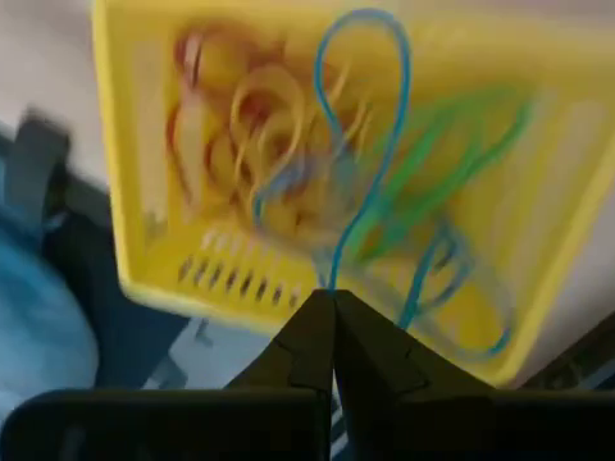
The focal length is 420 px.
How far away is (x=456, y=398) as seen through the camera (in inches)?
1.71

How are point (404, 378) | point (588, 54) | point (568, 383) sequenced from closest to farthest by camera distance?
point (404, 378) → point (588, 54) → point (568, 383)

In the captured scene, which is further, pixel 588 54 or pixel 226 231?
pixel 226 231

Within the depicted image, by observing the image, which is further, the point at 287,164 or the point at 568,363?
the point at 568,363

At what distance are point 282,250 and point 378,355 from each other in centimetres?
12.9

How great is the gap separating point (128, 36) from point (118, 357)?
70.5 centimetres

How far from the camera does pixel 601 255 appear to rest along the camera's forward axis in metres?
0.182

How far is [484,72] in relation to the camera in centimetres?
15.2

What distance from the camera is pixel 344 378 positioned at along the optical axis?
89 mm

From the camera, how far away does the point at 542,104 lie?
5.91 inches

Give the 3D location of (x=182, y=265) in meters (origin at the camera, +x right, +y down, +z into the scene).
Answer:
(-0.054, 0.015, 0.178)

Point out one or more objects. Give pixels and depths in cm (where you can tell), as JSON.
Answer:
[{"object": "yellow bin", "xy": [574, 88], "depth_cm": 13.2}, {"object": "blue rubber band", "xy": [379, 115]}]

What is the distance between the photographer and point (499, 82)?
15.2cm

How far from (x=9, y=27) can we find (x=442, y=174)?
20.7 centimetres

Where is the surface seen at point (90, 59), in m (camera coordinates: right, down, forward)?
(-0.100, -0.079, 0.188)

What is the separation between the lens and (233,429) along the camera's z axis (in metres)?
0.036

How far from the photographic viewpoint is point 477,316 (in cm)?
17.1

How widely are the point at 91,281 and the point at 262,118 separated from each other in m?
0.583
